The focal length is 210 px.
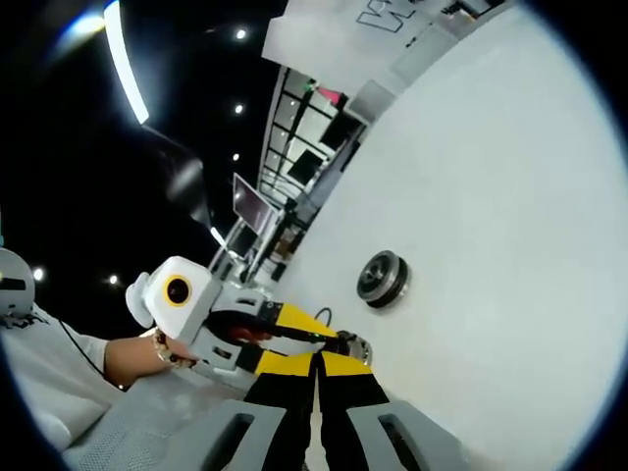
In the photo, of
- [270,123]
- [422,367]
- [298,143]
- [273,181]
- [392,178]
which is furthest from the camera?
[273,181]

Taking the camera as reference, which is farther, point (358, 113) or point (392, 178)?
point (358, 113)

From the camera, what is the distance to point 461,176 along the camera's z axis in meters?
0.14

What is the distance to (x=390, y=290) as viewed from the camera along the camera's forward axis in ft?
0.44

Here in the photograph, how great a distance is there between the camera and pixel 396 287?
133 millimetres

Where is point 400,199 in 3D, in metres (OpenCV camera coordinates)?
(0.099, -0.061, 0.224)

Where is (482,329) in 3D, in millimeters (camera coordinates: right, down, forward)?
(77, 36, 68)

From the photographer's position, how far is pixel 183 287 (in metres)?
0.15

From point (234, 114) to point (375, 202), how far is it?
12.472 feet

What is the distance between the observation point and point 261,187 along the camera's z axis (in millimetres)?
5700

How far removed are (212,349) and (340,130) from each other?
3.73 metres

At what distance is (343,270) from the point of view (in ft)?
0.85

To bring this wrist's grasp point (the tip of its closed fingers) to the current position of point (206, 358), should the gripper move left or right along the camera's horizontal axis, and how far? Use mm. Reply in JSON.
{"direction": "left", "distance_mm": 101}

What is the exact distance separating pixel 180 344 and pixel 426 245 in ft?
0.84

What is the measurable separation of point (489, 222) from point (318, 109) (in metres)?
4.04

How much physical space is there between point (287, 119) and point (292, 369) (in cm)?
452.3

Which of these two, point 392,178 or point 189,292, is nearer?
point 189,292

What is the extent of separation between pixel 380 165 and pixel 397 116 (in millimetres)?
318

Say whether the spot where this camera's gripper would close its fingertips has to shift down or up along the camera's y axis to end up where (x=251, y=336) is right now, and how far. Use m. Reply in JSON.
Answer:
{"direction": "down", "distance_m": 0.032}

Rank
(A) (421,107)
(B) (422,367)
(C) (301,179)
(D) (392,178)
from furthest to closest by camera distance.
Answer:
1. (C) (301,179)
2. (A) (421,107)
3. (D) (392,178)
4. (B) (422,367)

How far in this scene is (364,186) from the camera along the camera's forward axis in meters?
0.40

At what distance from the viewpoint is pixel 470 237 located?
0.339ft

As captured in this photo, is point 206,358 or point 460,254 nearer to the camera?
point 460,254

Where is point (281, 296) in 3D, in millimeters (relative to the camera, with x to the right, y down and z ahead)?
(-90, 116, 513)

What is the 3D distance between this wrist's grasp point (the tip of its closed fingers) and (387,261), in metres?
0.07

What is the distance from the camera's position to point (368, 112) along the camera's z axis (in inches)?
58.34

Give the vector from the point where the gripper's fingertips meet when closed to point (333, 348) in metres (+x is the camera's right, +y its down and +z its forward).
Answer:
(0.008, 0.007, 0.008)
